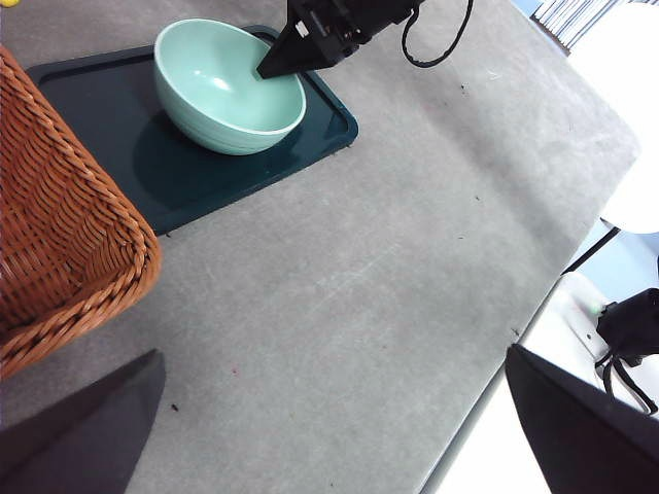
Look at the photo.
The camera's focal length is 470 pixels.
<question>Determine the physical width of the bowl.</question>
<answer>Measured across, the bowl comes to 11.9 centimetres.</answer>
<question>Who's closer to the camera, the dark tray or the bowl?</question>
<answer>Weighing the dark tray against the bowl for camera distance, the nearer is the dark tray.</answer>
